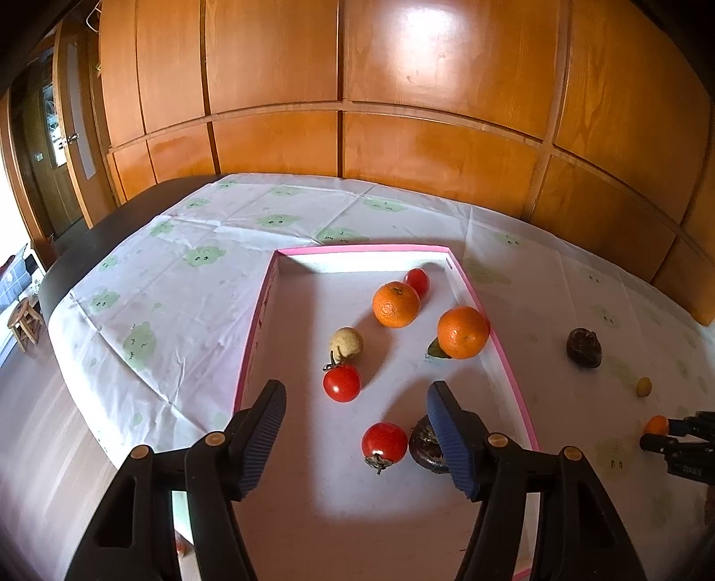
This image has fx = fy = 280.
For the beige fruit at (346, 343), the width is 1.0 inches.
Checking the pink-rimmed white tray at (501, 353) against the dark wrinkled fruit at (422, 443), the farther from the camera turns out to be the pink-rimmed white tray.
